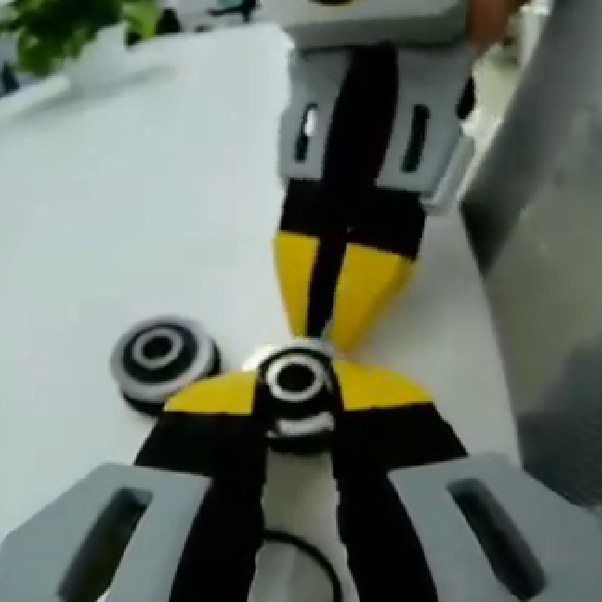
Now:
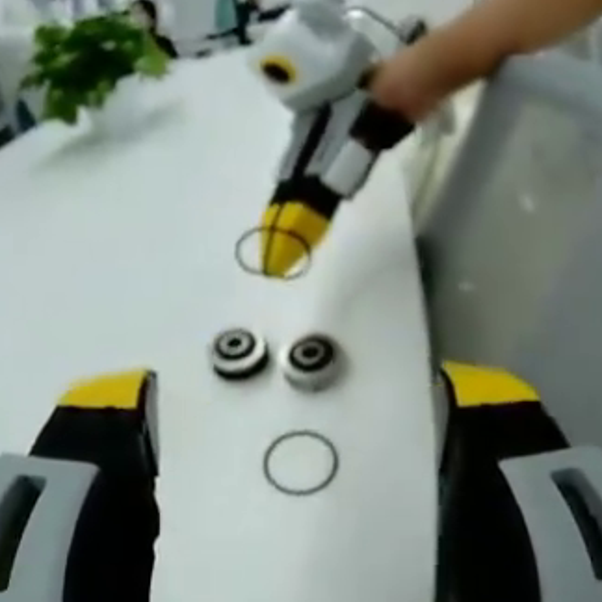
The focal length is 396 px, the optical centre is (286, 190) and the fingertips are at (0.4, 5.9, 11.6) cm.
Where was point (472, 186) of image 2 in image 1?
[543, 130]
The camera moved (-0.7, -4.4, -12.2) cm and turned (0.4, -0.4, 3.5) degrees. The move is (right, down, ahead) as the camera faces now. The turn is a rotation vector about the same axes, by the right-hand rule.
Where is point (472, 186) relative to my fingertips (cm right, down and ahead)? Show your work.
Match in image 1: (543, 130)
Lens distortion: too large to triangulate
Depth ≈ 30.8 cm
Right of the camera ≈ 15.7 cm
Down from the camera ≈ -0.3 cm
Offset = (right, down, depth) − fingertips = (15.7, -0.3, 30.8) − (0.4, 5.9, 11.6) = (15.3, -6.2, 19.2) cm
Would the fingertips close on that exact spot? no
